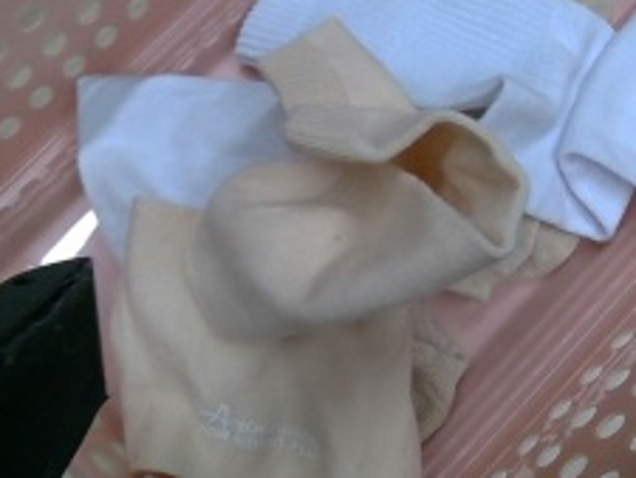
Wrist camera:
1. The point at (380, 43) — depth? (Unit: meters)
0.215 m
2. Give a pixel on a peach sock, and its distance along the optical axis in meters.
(318, 309), 0.137 m
